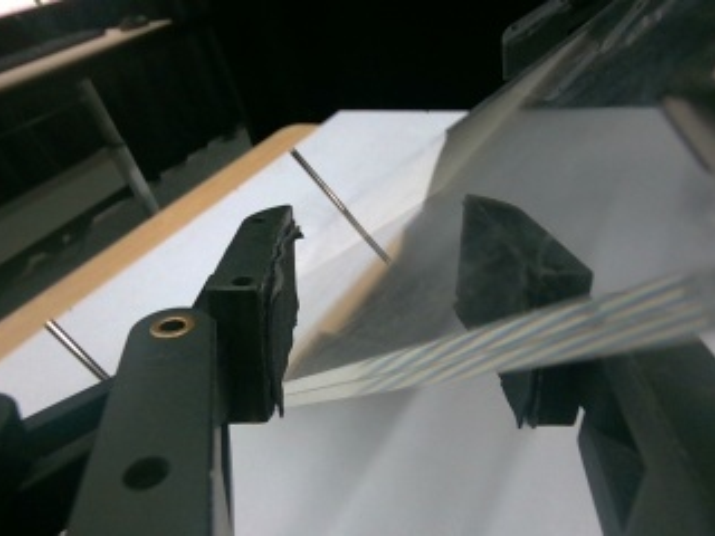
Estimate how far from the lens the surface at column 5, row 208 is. 155.6 centimetres.
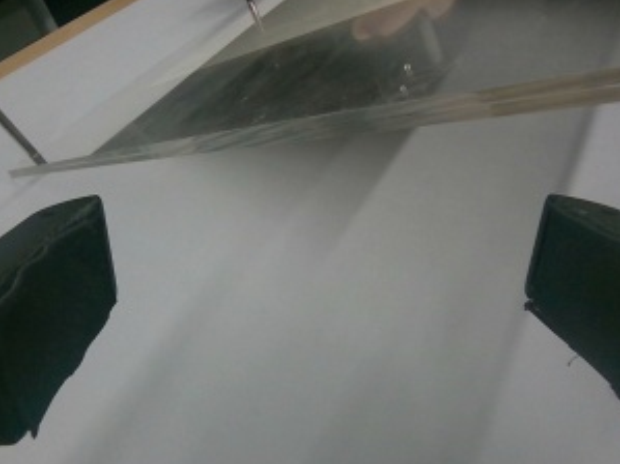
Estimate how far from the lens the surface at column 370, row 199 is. 20.3 centimetres.
